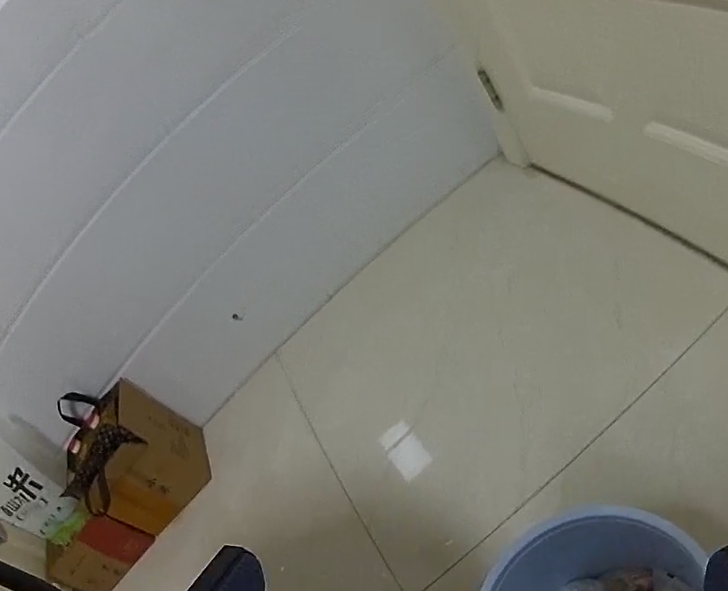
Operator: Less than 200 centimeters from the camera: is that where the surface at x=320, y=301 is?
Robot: yes
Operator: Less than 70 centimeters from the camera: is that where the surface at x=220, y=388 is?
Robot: no
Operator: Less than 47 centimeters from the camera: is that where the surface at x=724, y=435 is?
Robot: no
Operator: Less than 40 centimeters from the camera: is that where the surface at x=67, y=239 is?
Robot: no
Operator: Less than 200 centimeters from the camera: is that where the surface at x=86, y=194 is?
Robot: yes
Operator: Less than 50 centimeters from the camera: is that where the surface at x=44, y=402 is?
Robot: no
